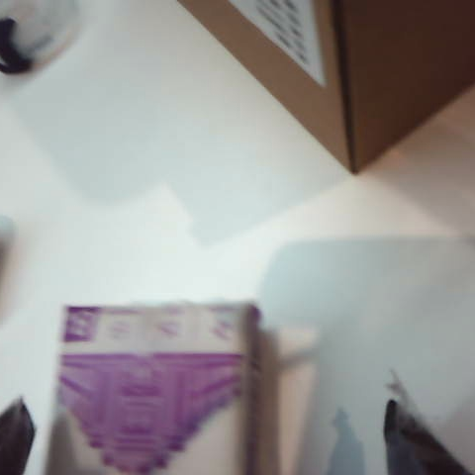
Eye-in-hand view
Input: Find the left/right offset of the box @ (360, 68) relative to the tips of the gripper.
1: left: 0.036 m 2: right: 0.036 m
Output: 2
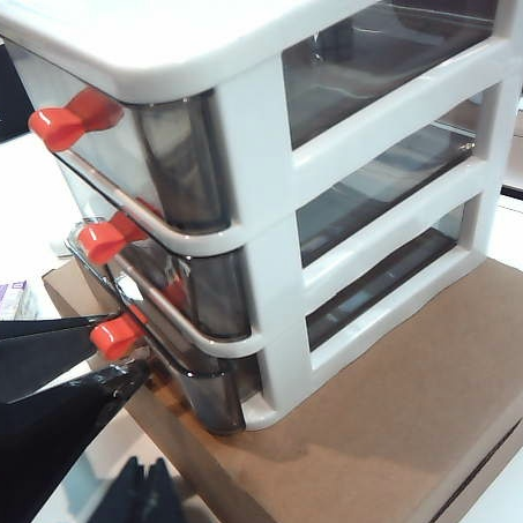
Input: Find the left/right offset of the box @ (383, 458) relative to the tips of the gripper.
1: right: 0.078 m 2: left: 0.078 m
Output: 1
